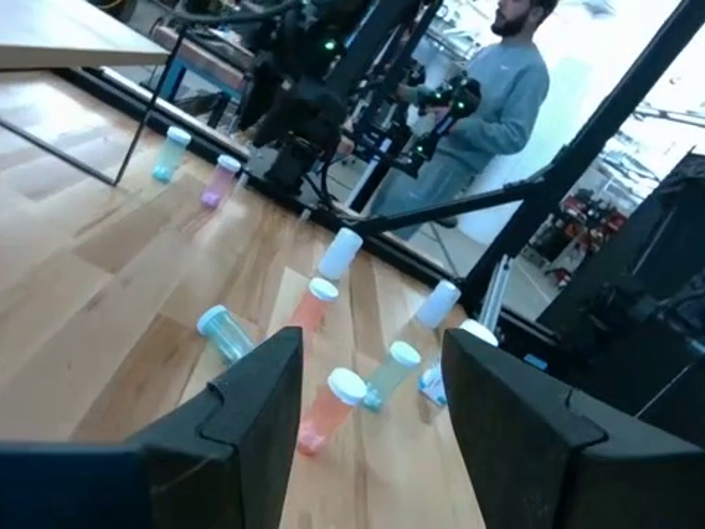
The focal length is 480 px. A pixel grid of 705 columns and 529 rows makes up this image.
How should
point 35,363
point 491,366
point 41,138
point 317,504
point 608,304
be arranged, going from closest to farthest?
1. point 491,366
2. point 35,363
3. point 317,504
4. point 41,138
5. point 608,304

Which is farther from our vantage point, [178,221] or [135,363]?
[178,221]

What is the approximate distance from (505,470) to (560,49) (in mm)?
4414

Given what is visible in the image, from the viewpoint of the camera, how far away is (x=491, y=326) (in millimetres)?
731

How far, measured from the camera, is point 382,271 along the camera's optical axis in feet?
2.411

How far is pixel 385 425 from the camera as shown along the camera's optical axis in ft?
1.343

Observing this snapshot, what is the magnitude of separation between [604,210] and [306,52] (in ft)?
14.097

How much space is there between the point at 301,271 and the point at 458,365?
0.485 metres

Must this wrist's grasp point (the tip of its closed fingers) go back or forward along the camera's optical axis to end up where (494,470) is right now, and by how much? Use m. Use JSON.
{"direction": "back", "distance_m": 0.029}

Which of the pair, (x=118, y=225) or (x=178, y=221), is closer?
(x=118, y=225)

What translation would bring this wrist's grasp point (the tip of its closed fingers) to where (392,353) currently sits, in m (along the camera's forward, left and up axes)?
(0.288, -0.027, -0.054)

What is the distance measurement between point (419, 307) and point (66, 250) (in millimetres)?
468

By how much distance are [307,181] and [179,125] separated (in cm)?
21.7

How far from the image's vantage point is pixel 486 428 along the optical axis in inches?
3.25

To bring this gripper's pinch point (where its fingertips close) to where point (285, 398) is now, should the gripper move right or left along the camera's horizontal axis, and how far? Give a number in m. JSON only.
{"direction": "left", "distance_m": 0.018}

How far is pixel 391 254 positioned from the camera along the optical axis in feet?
2.561

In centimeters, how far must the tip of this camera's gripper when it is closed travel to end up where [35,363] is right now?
24.8

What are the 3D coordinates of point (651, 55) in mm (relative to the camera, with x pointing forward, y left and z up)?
(648, -402, 282)

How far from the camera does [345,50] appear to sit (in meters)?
0.511

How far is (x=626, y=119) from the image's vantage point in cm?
68.5

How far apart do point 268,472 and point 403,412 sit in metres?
0.389

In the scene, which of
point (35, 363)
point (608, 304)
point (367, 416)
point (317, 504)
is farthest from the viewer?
point (608, 304)

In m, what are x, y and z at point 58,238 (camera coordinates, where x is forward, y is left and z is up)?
(0.367, 0.233, 0.020)

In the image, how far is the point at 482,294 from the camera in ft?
2.633

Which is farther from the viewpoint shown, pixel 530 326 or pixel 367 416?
pixel 530 326

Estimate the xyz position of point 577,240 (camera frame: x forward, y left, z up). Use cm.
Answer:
(428.4, -200.6, 21.5)

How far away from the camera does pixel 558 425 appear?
0.210 feet
